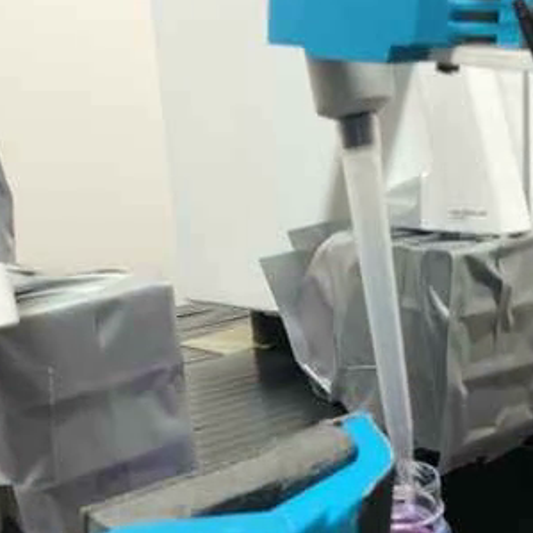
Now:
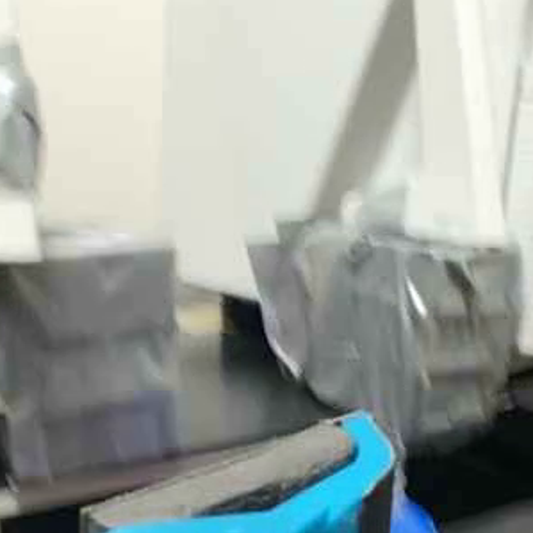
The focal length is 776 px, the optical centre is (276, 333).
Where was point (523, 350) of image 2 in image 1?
out of view
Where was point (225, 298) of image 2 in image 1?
[254, 313]
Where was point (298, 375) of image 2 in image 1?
[330, 391]
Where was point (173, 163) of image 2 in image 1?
[183, 183]
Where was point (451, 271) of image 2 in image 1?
[473, 266]
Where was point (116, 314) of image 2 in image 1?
[115, 364]
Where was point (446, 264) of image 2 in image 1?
[466, 259]
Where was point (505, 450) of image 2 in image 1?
out of view
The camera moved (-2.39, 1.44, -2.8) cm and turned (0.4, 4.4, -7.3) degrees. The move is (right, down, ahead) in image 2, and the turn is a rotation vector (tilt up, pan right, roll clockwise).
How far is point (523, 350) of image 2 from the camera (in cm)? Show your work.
In image 1: out of view, so can't triangulate
Depth ≈ 50.7 cm
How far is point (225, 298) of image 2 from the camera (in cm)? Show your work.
In image 1: (254, 313)
Lens distortion: small
Corrected for the turn = (254, 313) rotated by (-0.4, -4.4, 7.3) degrees = (197, 312)
Shift in x = 197 - 225 = -28 px
Pixels from centre = 197 - 276 = -79 px
Depth = (focal length · move right - pixels from centre · move ahead) / shift = (776 · (-2.39) - (-79) · (-2.8)) / (-28) = (-1854.64 - 221.2) / (-28) = -2075.84 / (-28) = 74.1 cm
